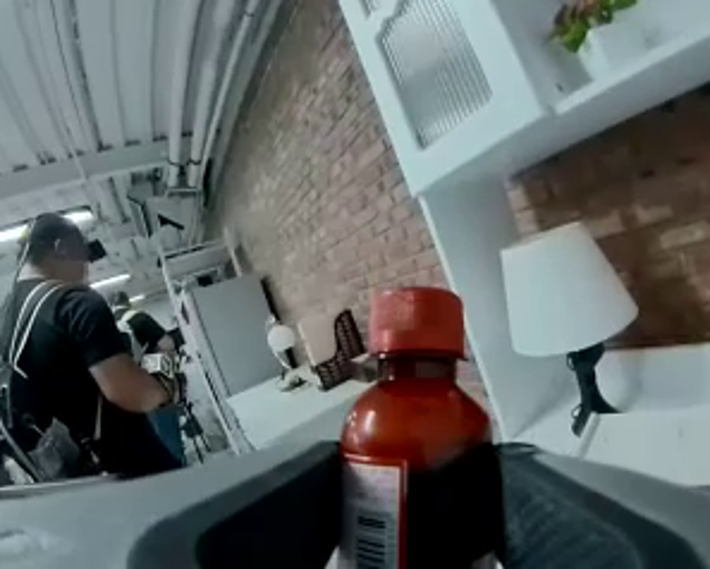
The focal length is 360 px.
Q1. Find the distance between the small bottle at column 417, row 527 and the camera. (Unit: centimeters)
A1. 9.0

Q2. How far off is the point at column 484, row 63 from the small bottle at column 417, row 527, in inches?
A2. 20.2

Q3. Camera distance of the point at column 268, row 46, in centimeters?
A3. 169.8

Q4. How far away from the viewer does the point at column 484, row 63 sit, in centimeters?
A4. 41.4

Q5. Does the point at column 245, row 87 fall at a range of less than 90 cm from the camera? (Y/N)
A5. N

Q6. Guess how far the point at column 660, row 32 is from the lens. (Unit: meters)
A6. 0.361

